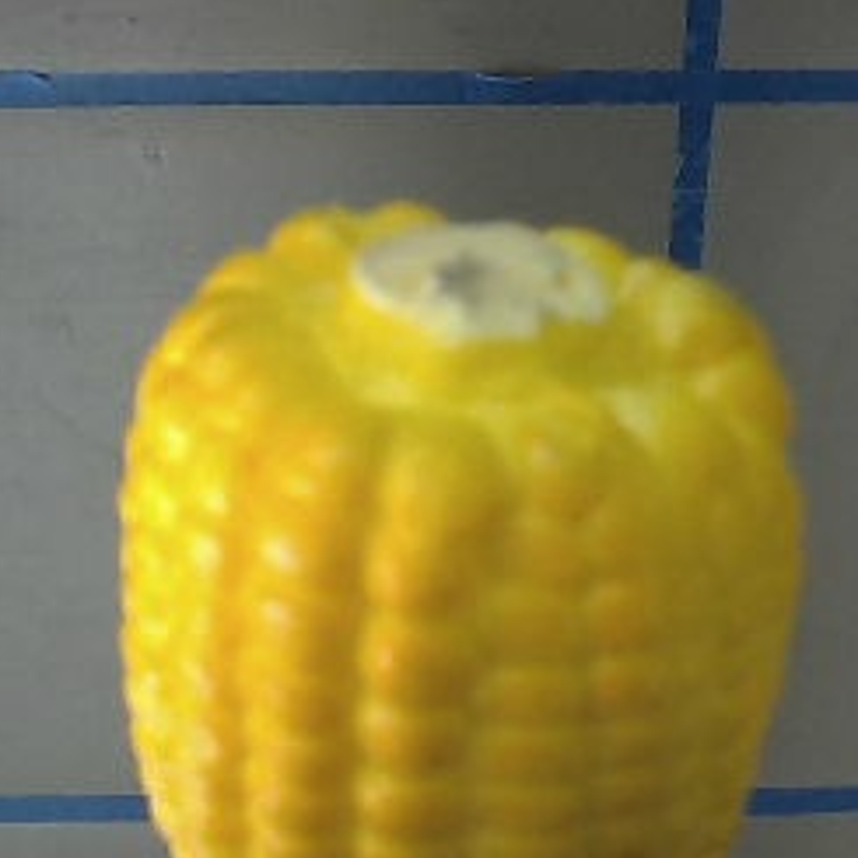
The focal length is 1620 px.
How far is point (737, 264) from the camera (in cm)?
48.5
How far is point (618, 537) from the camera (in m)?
0.11
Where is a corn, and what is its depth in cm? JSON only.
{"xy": [464, 509], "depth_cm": 10.5}
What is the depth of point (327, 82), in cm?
46.6
